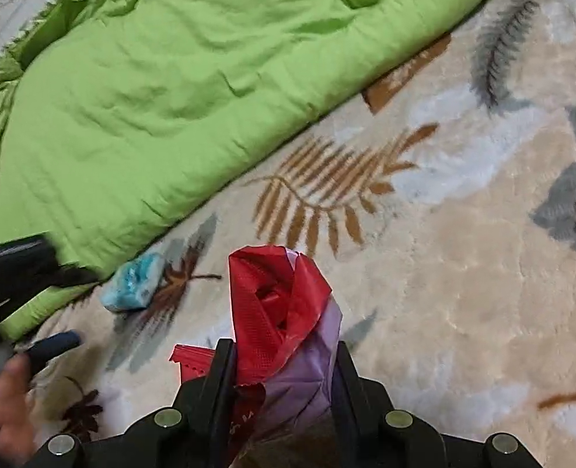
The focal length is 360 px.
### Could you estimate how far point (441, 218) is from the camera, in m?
0.182 metres

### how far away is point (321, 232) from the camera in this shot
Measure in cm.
23.6 centimetres

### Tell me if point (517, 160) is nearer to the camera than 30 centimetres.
yes

